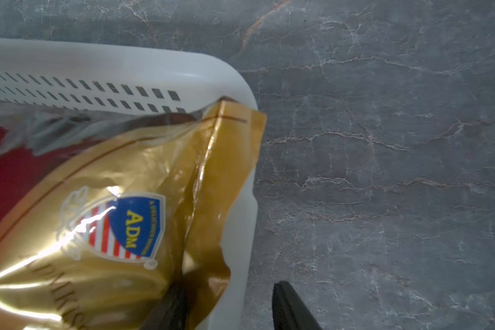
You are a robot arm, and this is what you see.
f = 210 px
Q: Is the white basket at (31,80) less than 3.7 in from where the fingers end?
A: No B: Yes
A: A
